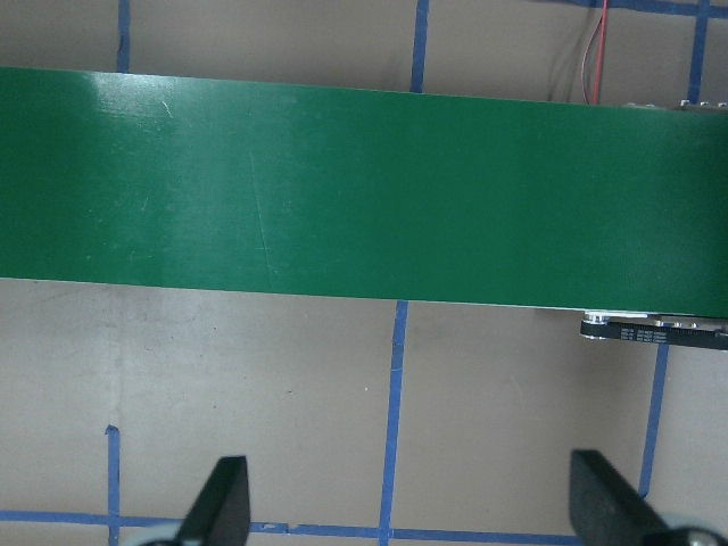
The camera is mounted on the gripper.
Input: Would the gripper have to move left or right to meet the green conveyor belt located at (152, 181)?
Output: Left, no doubt.
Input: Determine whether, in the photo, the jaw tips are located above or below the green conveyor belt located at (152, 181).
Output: The jaw tips appear below the green conveyor belt located at (152, 181) in the photo.
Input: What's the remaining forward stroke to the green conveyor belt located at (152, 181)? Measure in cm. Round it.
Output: Around 23 cm forward.
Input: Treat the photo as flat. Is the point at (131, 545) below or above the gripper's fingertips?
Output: The point at (131, 545) appears below the gripper's fingertips in the photo.
